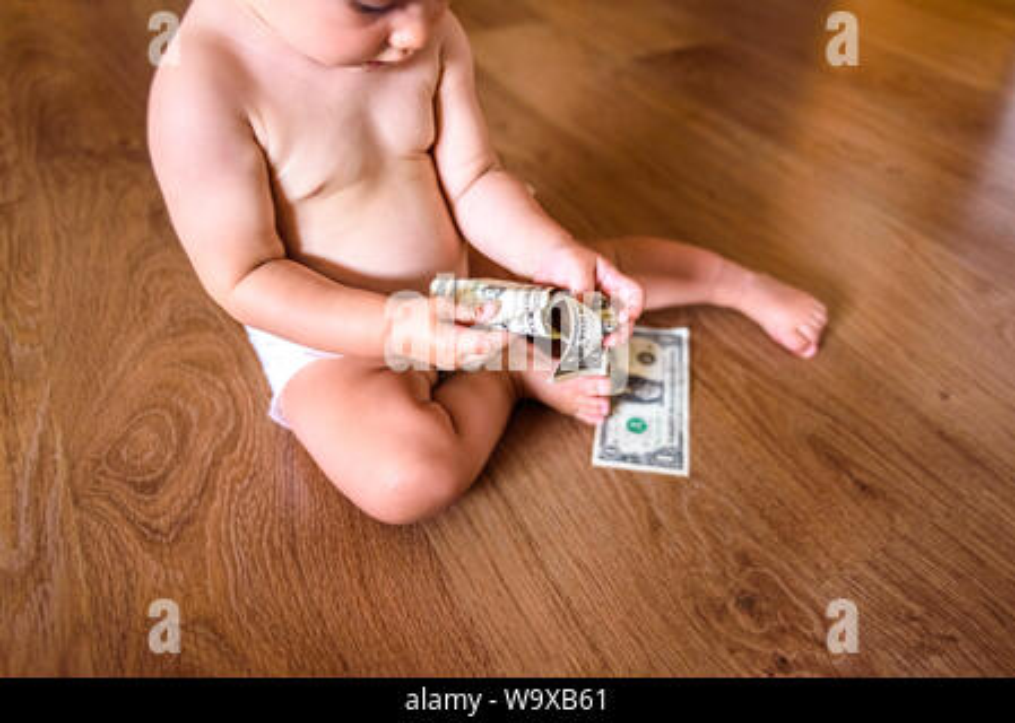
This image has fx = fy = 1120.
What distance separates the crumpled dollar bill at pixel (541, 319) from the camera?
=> roughly 78.7 cm
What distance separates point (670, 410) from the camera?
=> roughly 100.4 cm
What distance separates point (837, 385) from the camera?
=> roughly 102.8 cm
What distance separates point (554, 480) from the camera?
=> roughly 94.3 cm
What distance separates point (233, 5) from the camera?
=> roughly 78.0 cm
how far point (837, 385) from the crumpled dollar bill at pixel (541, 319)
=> roughly 37.3 cm
